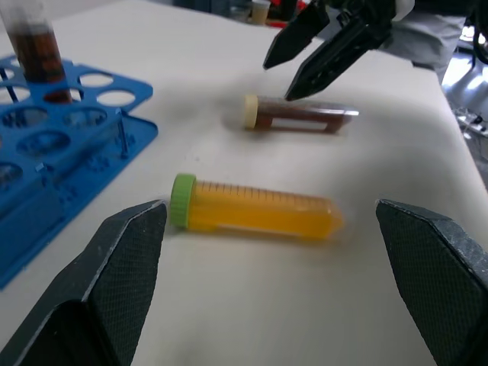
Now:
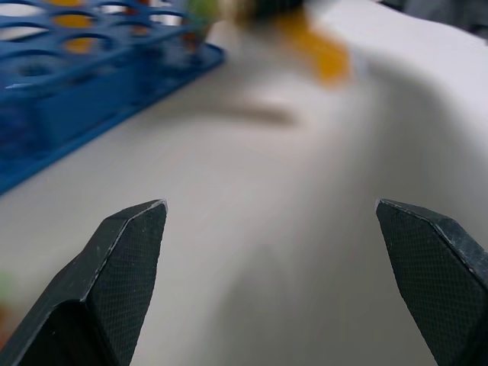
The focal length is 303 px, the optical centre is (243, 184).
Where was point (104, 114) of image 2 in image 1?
[15, 251]
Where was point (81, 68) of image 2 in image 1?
out of view
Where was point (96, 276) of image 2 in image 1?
on the gripper
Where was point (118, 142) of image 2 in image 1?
[38, 278]
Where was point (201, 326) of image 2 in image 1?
out of view
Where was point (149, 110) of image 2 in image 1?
[74, 223]
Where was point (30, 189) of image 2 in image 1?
out of view
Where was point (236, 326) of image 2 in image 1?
out of view
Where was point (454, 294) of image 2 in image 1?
on the gripper
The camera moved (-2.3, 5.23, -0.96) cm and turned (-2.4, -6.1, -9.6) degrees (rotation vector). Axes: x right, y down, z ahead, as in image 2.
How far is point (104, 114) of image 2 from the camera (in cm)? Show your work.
Same point in image 1: (15, 251)
Lens distortion: small
Corrected for the turn = (15, 251) rotated by (2.4, 6.1, 9.6) degrees = (57, 200)
Disparity in y = 200 - 114 = 86 px
Pixels from centre = 200 - 184 = 16 px
Depth = (focal length * move down - pixels from centre * move ahead) / disparity = (303 * 5.23 - 16 * (-0.96)) / 86 = (1584.69 - (-15.36)) / 86 = 1600.05 / 86 = 18.6 cm
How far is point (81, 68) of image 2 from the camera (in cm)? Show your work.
Same point in image 1: out of view, so can't triangulate
Depth ≈ 15.6 cm
